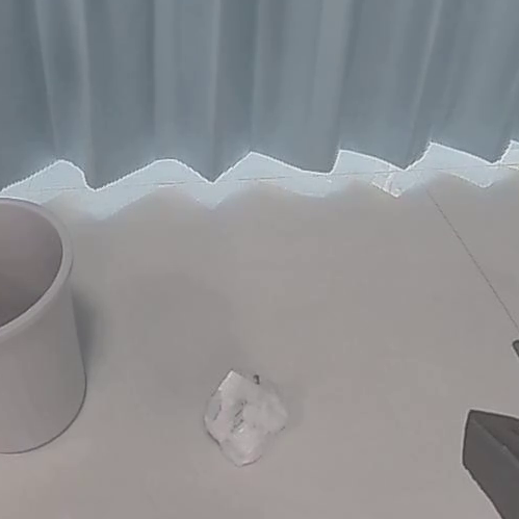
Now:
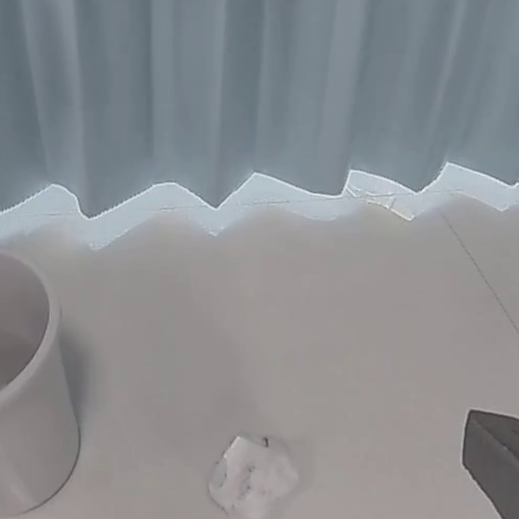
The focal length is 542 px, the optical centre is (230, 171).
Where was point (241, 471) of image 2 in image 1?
[234, 405]
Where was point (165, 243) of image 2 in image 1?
[166, 215]
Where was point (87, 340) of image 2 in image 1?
[94, 297]
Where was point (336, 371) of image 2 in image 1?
[324, 327]
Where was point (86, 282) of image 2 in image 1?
[92, 247]
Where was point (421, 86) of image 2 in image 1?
[406, 69]
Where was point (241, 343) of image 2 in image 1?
[236, 302]
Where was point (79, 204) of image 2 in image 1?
[85, 177]
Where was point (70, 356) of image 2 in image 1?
[78, 307]
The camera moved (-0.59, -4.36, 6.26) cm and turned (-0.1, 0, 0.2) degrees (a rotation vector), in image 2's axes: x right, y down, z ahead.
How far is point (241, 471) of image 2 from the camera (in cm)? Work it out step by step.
Match in image 1: (234, 405)
Lens distortion: too large to triangulate
Depth ≈ 50.0 cm
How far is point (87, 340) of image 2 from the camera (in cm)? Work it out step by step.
Match in image 1: (94, 297)
Lens distortion: too large to triangulate
Depth ≈ 70.0 cm
